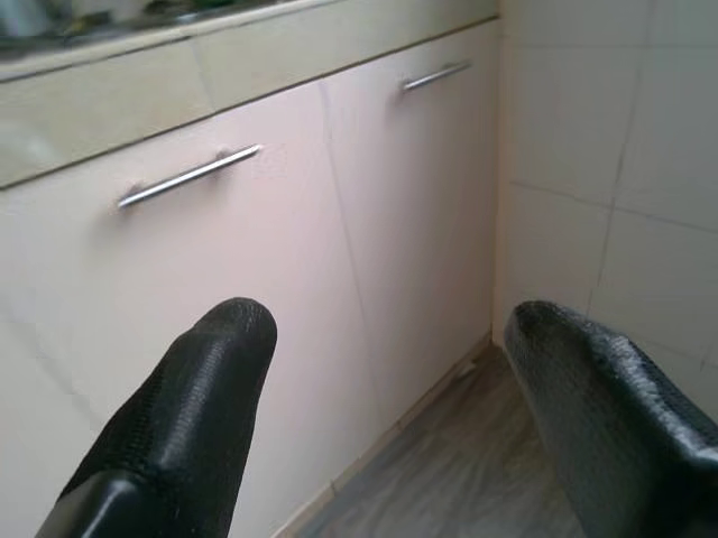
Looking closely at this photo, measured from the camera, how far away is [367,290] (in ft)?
2.26

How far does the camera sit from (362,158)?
1.913 ft

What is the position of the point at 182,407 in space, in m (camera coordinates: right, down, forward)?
(-0.025, 0.019, 0.062)

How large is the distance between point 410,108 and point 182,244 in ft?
1.18

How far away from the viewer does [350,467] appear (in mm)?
812

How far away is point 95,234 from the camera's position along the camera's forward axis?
0.39 m

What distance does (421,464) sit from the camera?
935 mm

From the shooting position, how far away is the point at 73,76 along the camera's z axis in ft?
1.10

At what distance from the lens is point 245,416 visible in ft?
0.27

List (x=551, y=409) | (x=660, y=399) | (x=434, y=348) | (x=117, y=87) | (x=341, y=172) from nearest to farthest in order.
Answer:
(x=660, y=399) → (x=551, y=409) → (x=117, y=87) → (x=341, y=172) → (x=434, y=348)

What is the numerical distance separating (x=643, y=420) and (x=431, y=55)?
0.63 m

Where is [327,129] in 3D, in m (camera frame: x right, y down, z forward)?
(-0.038, -0.158, 0.509)

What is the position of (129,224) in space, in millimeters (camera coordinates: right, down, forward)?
(-202, -40, 396)

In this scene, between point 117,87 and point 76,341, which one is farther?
point 76,341

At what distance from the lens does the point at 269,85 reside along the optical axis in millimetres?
431

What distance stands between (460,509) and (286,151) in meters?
0.74

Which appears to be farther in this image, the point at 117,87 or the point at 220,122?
the point at 220,122

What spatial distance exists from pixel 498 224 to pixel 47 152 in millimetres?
772

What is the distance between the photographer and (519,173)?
0.84 meters

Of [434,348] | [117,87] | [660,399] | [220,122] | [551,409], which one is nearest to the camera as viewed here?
[660,399]

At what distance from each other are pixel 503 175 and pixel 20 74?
0.74 m

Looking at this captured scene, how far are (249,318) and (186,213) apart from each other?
36.5 centimetres

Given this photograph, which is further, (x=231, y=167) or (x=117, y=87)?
(x=231, y=167)
